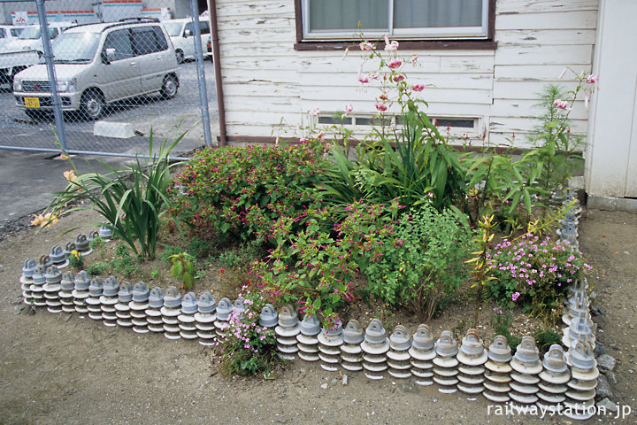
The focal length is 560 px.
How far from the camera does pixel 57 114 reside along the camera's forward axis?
8297 mm

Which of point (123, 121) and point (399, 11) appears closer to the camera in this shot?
point (399, 11)

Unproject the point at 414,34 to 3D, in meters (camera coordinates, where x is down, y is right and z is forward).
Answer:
(-1.93, 1.04, 6.10)

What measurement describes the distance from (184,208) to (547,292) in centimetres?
267

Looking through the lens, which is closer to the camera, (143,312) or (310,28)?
(143,312)

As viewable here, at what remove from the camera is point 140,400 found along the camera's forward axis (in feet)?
10.6

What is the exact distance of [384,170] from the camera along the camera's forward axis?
4.46 meters

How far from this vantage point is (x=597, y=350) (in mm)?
3334

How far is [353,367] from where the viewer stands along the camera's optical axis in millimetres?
3287

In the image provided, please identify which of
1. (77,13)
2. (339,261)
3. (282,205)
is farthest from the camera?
(77,13)

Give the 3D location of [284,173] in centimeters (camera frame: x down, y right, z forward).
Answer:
(-30, -26, 428)

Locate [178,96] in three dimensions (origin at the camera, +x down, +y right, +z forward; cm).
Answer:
(-258, -313, 1259)

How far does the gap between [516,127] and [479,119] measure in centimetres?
39

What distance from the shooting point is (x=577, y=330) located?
10.2 ft

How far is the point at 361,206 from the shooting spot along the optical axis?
377cm

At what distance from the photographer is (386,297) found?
3.49 m

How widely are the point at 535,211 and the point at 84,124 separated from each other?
8304mm

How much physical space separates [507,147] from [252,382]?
13.3 feet

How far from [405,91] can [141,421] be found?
292 centimetres

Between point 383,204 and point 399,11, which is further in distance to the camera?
point 399,11

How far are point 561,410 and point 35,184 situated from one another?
21.7 ft

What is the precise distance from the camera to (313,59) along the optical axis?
21.3ft

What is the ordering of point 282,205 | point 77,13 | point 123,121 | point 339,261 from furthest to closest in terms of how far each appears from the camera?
point 77,13 → point 123,121 → point 282,205 → point 339,261
